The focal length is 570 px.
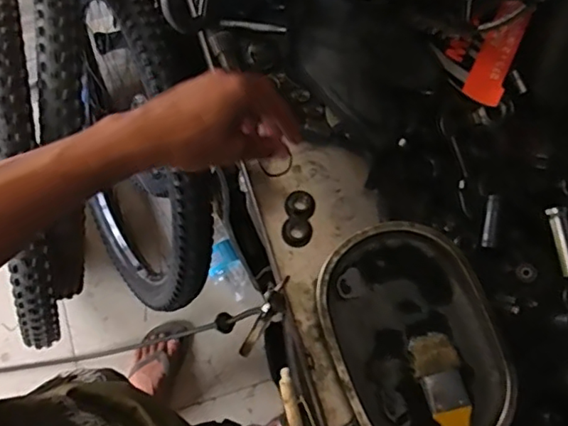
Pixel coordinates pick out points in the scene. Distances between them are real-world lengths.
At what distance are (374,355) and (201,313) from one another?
2.958 ft

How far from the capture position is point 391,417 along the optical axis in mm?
523

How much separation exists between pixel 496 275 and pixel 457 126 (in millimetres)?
157

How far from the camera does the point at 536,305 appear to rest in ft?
1.85

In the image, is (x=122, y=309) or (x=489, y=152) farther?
(x=122, y=309)

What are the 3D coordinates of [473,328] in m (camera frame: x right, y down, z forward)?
(0.181, 0.111, 0.548)

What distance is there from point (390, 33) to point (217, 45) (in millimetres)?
185

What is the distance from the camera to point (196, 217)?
0.90 meters

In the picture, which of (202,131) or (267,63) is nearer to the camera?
(202,131)

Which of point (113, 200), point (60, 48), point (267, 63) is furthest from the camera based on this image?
point (113, 200)

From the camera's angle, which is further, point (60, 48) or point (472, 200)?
point (60, 48)

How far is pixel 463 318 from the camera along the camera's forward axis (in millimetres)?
552

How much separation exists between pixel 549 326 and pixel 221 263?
0.91 meters

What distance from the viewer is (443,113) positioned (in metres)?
0.59

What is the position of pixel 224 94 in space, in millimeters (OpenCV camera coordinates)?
(-46, -91, 433)

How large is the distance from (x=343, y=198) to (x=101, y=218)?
920 mm

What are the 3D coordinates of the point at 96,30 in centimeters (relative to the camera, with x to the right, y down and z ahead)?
(-38.0, -37.0, 113.4)

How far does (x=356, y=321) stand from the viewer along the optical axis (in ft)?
1.79

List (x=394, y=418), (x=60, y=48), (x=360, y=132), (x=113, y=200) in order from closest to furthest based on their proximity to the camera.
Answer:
1. (x=394, y=418)
2. (x=360, y=132)
3. (x=60, y=48)
4. (x=113, y=200)

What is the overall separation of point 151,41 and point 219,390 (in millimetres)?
854

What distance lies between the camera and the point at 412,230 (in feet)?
1.82

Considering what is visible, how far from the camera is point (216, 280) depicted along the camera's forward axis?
54.18 inches

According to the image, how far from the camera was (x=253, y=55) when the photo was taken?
61.9cm
